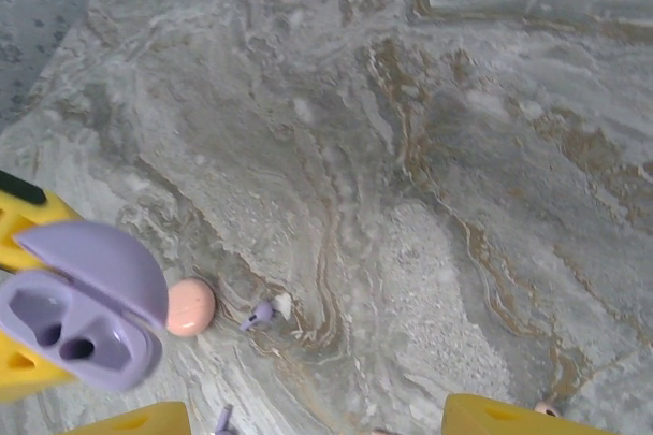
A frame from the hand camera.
**Is the lid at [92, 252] lost if only the left half of the frame is kept?**
no

**Should a rope on the lid be pulled leftwards to centre it in the frame?**
no

